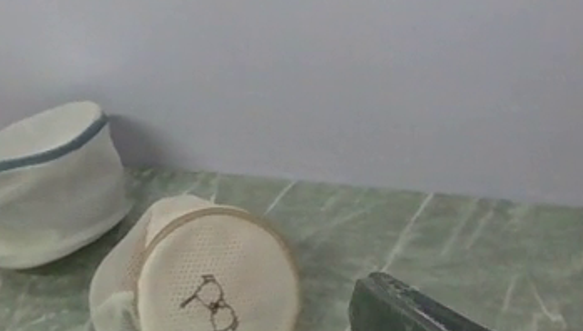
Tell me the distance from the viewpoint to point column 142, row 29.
0.774 meters
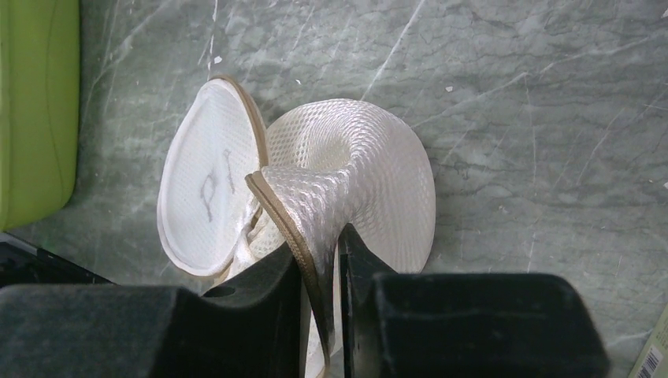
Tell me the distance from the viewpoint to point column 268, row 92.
0.285 meters
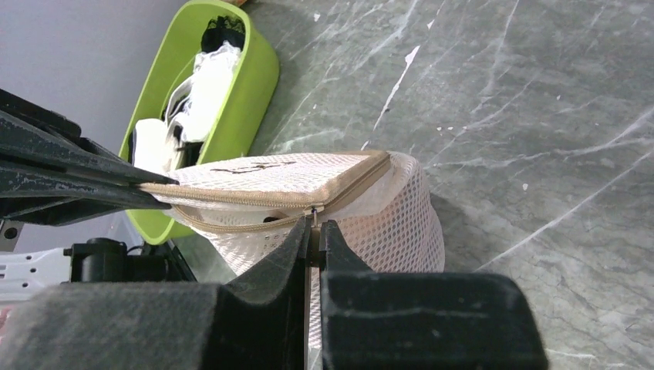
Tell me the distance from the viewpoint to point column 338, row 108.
0.407 meters
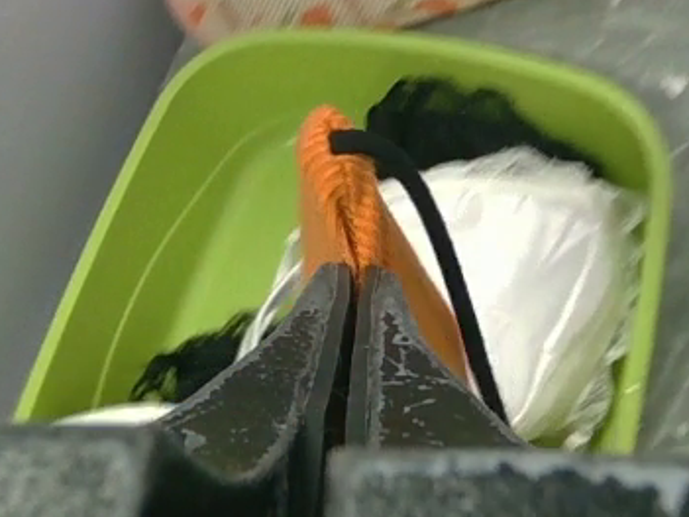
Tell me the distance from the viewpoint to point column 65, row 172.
0.548 meters
